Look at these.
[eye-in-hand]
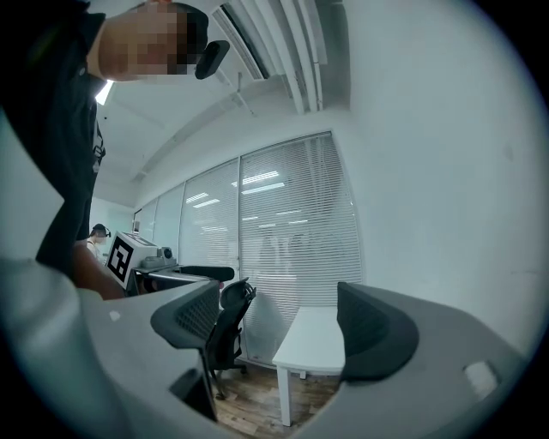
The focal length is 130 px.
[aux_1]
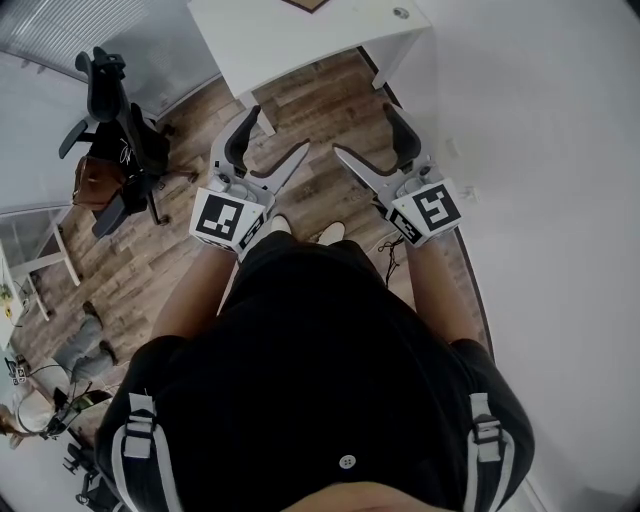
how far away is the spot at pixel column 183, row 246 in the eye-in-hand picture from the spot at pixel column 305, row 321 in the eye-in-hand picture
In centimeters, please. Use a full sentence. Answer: The distance separating the spot at pixel column 305, row 321 in the eye-in-hand picture and the spot at pixel column 183, row 246 in the eye-in-hand picture is roughly 179.7 centimetres.
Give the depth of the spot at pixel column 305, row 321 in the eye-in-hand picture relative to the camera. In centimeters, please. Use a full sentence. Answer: The estimated depth of the spot at pixel column 305, row 321 in the eye-in-hand picture from the camera is 70.3 centimetres.
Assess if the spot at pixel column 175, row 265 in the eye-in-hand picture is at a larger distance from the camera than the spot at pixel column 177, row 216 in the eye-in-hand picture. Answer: No.
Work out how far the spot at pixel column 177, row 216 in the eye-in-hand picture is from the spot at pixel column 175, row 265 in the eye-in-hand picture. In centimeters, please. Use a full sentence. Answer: A straight line from the spot at pixel column 177, row 216 in the eye-in-hand picture to the spot at pixel column 175, row 265 in the eye-in-hand picture would be 213.4 centimetres long.
